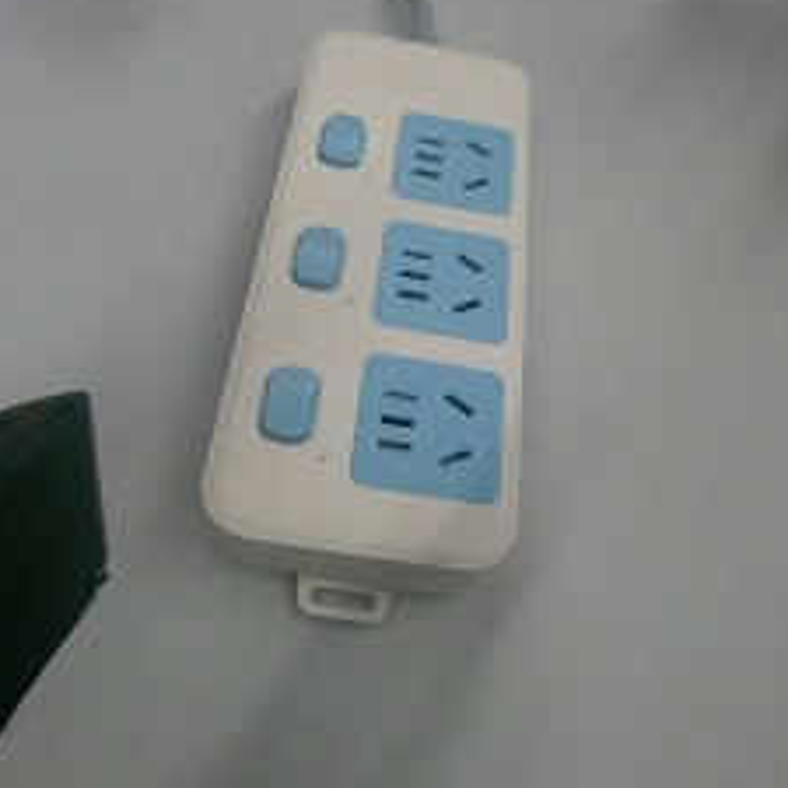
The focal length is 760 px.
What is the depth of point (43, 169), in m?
0.234
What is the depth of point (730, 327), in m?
0.238
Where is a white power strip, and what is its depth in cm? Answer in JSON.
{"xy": [362, 471], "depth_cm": 16.9}
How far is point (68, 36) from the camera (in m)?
0.264
